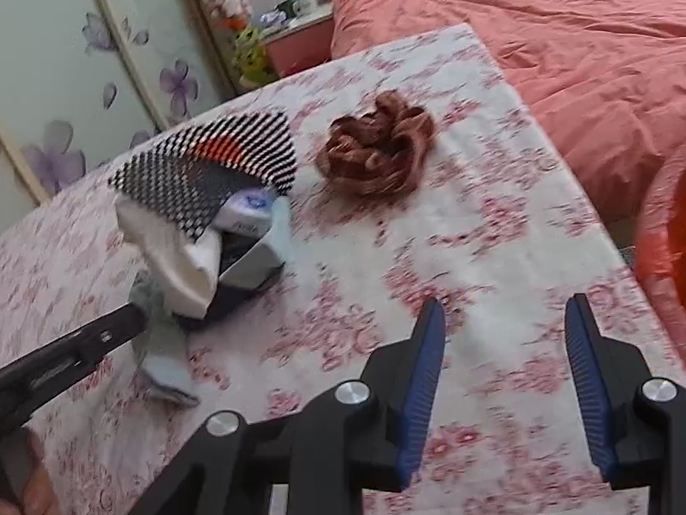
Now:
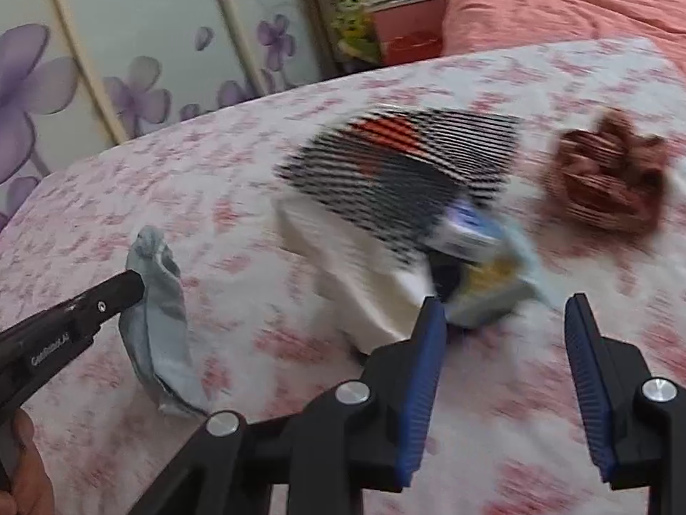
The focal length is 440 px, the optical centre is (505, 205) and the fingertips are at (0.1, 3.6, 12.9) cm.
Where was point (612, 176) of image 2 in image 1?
[375, 148]
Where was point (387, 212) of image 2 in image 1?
[190, 205]
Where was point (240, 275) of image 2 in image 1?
[120, 285]
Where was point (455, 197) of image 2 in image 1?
[244, 186]
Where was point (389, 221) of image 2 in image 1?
[191, 212]
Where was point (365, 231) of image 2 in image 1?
[169, 219]
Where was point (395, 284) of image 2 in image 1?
[186, 256]
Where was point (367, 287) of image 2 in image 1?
[172, 261]
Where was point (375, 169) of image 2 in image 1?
[183, 172]
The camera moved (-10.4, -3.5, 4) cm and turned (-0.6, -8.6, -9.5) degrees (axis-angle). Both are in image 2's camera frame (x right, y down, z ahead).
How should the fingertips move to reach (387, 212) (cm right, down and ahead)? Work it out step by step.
Match in image 1: (190, 205)
Lens distortion: too large to triangulate
Depth ≈ 20.1 cm
Right of the camera = (x − centre x) × depth ÷ focal length = (387 − 505) × 20.1 ÷ 440 = -5.4 cm
Down from the camera = (y − centre y) × depth ÷ focal length = (212 − 205) × 20.1 ÷ 440 = 0.3 cm
Offset = (right, down, depth) − fingertips = (-5.4, 0.3, 20.1) − (0.1, 3.6, 12.9) = (-5.5, -3.3, 7.2) cm
If I closed now, would that point be between the fingertips? no
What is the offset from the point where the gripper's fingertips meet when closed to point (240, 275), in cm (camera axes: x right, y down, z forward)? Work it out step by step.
Match in image 1: (120, 285)
Lens distortion: too large to triangulate
Depth ≈ 26.6 cm
Right of the camera ≈ -18.6 cm
Down from the camera ≈ 4.9 cm
Offset = (right, down, depth) − fingertips = (-18.6, 4.9, 26.6) − (0.1, 3.6, 12.9) = (-18.7, 1.3, 13.7) cm
If I closed now, would that point be between the fingertips? no
